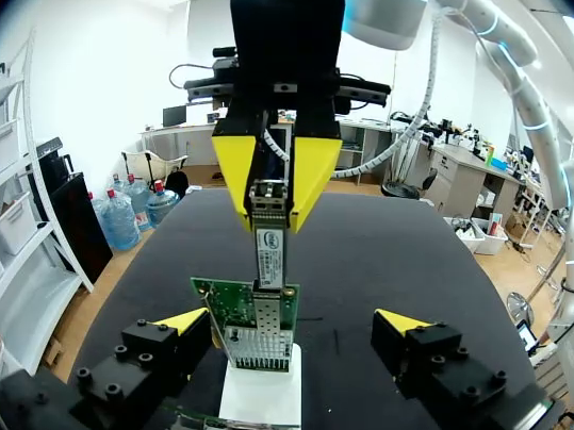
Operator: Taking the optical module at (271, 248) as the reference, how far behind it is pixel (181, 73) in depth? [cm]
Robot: 221.8
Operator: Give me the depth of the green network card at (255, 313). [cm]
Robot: 13.2
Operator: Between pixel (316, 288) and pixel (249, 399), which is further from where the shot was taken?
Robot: pixel (316, 288)
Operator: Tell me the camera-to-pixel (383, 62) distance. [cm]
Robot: 216.8
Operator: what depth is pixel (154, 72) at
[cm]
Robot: 204.9
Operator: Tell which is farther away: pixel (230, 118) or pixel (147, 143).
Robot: pixel (147, 143)
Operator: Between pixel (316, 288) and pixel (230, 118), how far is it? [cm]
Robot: 25.4
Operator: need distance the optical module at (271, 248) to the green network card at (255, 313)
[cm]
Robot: 5.3
